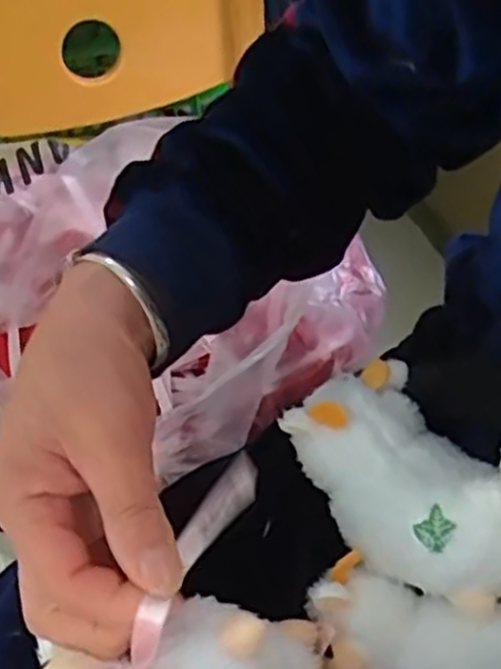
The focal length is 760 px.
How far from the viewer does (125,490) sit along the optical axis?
10.74 inches

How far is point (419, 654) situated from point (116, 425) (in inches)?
6.42

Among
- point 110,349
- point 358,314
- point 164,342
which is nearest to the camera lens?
point 110,349

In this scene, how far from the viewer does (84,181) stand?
0.633 meters

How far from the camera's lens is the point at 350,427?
349 mm

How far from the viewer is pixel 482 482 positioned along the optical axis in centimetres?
30.7

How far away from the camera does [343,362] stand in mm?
591

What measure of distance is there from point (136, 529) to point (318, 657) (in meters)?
0.114

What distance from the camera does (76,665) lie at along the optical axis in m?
0.277

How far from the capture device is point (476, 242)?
0.499 metres

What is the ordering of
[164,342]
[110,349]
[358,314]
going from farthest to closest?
[358,314] > [164,342] > [110,349]

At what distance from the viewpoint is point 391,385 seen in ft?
1.199

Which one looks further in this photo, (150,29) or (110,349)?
(150,29)

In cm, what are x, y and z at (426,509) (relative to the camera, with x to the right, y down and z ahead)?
(7.3, 7.4, 32.4)

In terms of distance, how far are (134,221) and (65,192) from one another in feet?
1.036

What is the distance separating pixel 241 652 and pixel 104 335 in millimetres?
133

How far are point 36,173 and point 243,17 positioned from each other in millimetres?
216

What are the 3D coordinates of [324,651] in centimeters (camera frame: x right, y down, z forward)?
(3.1, 13.7, 32.8)

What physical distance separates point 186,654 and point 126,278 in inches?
6.17

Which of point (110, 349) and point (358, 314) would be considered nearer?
point (110, 349)

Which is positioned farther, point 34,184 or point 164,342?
point 34,184

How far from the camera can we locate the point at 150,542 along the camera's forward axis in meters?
0.271

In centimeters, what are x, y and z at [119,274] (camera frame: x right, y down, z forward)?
(-5.8, -2.6, 33.1)
